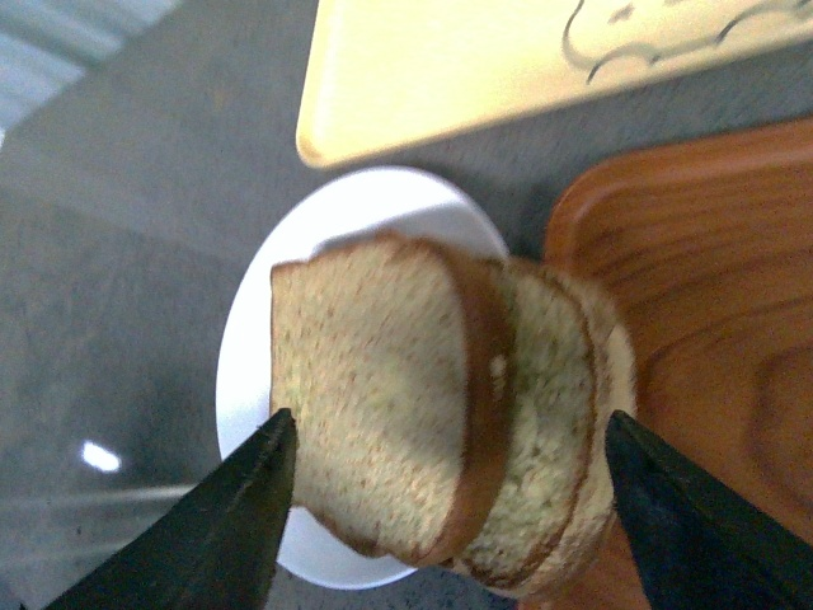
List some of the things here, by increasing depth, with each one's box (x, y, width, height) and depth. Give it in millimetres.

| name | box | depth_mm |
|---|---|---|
| bread slice | [452, 259, 183, 338] | 145 |
| bread slice | [272, 234, 241, 332] | 177 |
| brown wooden tray | [545, 119, 268, 491] | 190 |
| white plate | [216, 166, 292, 424] | 241 |
| beige tray | [296, 0, 517, 166] | 332 |

